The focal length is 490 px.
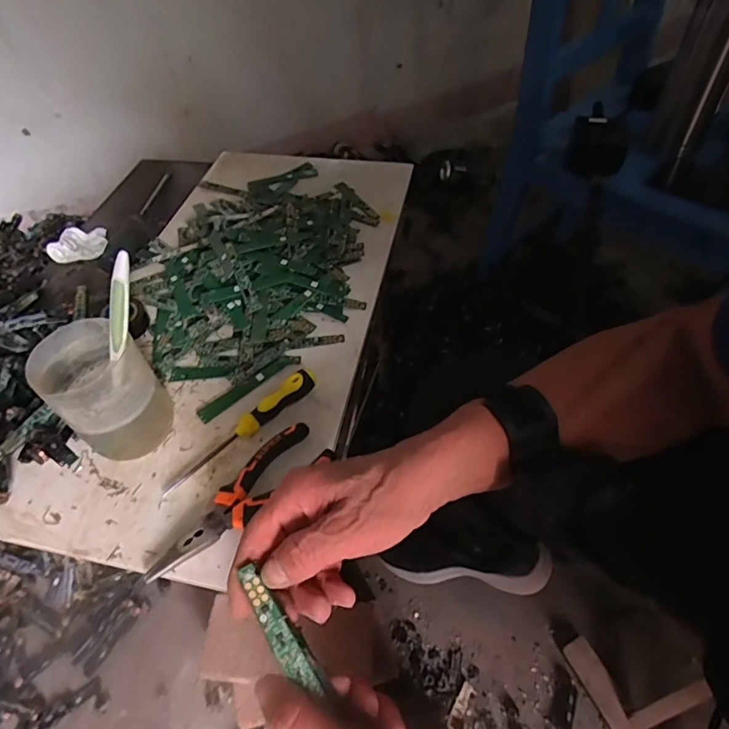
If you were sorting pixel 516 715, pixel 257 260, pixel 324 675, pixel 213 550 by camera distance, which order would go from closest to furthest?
1. pixel 324 675
2. pixel 213 550
3. pixel 257 260
4. pixel 516 715

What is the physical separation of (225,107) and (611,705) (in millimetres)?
1402

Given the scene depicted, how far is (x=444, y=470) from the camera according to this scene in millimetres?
292

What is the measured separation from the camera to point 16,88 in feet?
3.317

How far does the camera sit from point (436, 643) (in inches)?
27.62

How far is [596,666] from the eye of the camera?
649 mm

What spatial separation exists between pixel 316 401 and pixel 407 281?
68.8 cm

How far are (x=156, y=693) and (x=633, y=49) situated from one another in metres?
1.190

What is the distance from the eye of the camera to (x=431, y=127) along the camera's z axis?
1.162 metres

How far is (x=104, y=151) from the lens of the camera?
114.7 centimetres

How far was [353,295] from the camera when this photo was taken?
53.3 cm

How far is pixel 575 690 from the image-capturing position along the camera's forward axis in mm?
652

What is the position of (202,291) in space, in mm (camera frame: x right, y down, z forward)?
(-172, -77, 519)

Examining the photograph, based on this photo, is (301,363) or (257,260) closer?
(301,363)

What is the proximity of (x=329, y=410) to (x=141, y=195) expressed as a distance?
1.729 feet

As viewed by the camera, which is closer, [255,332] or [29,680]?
[255,332]

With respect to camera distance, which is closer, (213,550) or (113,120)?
(213,550)

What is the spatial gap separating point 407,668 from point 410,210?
93.7 centimetres

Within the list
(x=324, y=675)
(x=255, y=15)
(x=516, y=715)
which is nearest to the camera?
(x=324, y=675)

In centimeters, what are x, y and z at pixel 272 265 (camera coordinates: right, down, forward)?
(-9.9, -10.7, 52.4)

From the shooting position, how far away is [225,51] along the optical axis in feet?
3.697

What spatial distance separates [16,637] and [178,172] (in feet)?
2.385

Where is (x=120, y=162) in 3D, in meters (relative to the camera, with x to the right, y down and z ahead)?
(-0.587, -0.487, 1.179)
